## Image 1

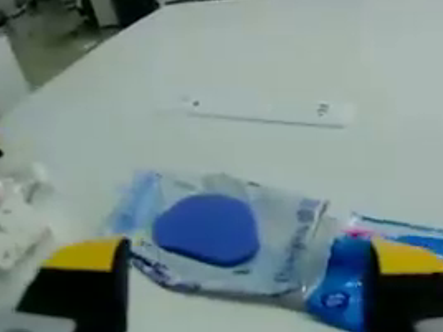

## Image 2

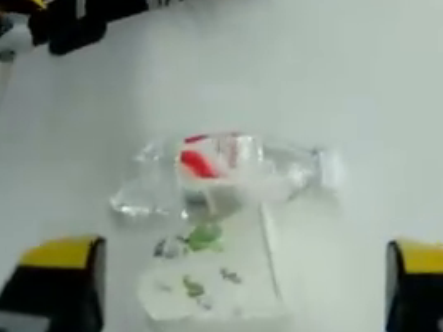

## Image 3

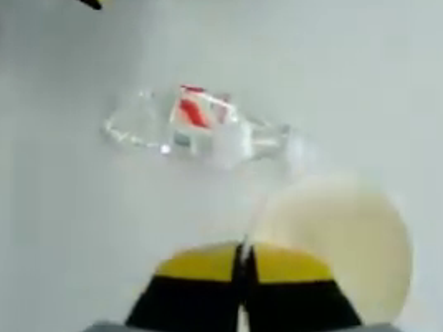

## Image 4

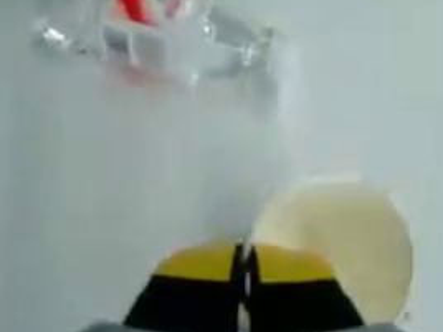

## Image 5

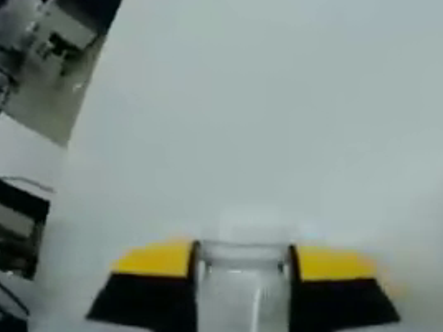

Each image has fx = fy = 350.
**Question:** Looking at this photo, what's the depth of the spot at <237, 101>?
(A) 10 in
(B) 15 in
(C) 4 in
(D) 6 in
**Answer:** A

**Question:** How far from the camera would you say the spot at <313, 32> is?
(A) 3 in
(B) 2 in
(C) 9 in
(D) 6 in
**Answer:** C

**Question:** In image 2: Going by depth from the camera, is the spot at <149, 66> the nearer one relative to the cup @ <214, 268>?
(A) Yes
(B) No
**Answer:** B

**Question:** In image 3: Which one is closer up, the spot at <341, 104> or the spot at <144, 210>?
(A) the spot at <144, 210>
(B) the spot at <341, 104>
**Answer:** A

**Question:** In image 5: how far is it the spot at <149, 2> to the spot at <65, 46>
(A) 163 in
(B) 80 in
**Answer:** A

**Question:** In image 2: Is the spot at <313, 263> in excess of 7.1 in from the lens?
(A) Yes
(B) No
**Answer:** A

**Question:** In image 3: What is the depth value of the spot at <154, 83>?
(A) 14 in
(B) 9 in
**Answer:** A

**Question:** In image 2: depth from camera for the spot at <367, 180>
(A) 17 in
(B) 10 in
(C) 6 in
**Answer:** B

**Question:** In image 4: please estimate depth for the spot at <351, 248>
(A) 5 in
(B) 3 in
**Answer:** A

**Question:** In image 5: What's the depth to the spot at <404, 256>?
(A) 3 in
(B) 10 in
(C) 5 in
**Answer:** C

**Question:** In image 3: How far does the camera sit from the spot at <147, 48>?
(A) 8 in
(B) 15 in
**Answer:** B

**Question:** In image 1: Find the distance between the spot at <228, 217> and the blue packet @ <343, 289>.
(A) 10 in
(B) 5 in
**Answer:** B

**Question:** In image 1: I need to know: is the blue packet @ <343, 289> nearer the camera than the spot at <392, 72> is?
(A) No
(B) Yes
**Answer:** B

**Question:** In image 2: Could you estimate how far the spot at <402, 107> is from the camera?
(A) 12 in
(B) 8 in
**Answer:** A

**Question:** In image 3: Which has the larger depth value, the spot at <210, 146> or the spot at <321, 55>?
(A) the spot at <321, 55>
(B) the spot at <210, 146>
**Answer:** A

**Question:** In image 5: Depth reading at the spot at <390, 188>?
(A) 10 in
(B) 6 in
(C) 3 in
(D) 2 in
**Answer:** B

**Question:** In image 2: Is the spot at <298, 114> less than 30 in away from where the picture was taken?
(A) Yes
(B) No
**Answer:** A

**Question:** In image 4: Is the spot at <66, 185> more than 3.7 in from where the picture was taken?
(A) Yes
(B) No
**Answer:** A

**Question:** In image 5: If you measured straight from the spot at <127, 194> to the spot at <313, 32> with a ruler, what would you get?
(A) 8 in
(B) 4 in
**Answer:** A

